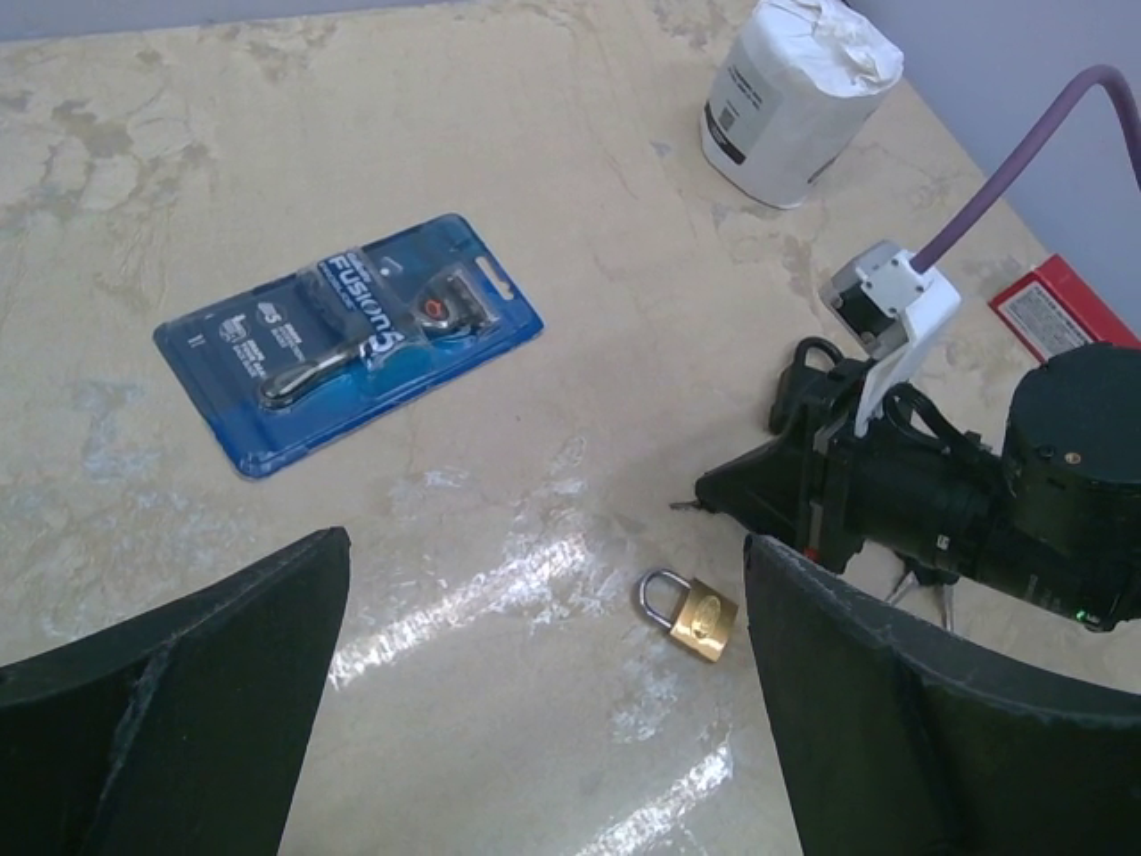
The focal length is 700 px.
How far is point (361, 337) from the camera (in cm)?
37.5
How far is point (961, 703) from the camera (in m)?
0.066
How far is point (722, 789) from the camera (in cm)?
36.0
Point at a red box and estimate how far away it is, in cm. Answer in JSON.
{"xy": [1052, 311], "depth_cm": 55.7}
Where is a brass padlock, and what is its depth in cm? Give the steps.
Pixel: (706, 616)
Edge pixels: (641, 580), (727, 636)
Span in pixels = sqrt((727 - 641)^2 + (636 - 580)^2) = 103 px
Real span: about 5.6 cm
Depth = focal length * real span / span in pixels = 700 * 5.6 / 103 = 38.1 cm
